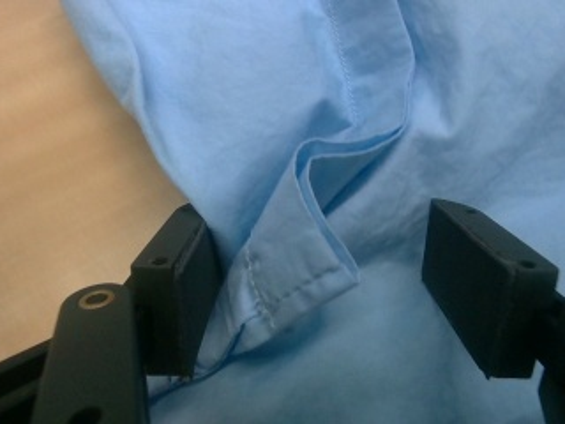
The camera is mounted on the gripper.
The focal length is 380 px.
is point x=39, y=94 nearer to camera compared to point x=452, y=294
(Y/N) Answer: N.
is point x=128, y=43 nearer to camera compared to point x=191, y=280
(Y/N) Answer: N.
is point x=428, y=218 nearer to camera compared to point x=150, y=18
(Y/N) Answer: Y.
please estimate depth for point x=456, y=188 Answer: 10.0 cm.
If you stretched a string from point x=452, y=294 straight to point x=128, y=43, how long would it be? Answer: 10.6 cm.
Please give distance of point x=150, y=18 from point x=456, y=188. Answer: 10.3 cm.
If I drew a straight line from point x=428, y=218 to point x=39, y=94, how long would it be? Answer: 13.2 cm.
